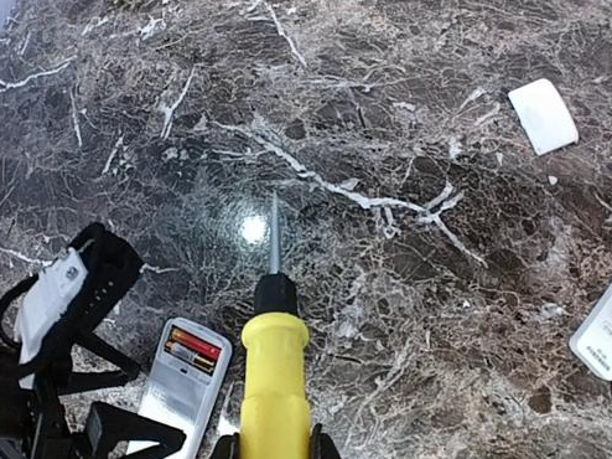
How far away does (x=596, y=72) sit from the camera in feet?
0.80

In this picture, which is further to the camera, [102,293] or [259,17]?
[259,17]

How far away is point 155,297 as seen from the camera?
31.7 centimetres

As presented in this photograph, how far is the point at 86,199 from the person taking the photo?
1.196ft

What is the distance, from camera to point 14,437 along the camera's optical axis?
177mm

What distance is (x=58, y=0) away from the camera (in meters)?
0.47

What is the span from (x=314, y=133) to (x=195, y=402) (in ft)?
0.69

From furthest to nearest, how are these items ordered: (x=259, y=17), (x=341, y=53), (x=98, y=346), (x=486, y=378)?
(x=259, y=17)
(x=341, y=53)
(x=98, y=346)
(x=486, y=378)

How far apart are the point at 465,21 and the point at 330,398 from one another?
0.29 meters

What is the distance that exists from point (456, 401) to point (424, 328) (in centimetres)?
5.1

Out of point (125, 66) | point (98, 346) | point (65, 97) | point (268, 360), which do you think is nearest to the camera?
point (268, 360)

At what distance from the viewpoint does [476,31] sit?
0.28m

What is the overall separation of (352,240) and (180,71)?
223 mm

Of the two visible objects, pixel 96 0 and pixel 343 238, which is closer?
pixel 343 238

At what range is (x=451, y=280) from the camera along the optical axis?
0.25 metres

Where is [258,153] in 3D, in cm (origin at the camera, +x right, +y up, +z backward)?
(-3.5, 5.7, -31.3)

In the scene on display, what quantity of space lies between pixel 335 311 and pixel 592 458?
0.20 meters

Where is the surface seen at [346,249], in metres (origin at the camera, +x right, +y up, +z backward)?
(0.026, -0.013, -0.277)

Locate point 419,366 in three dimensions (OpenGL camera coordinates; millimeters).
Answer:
(71, -84, -247)

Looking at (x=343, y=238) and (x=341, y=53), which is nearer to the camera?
(x=343, y=238)

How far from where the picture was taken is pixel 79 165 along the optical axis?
0.38m

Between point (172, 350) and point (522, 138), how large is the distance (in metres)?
0.28

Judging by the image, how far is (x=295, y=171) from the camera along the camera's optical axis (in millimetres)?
300
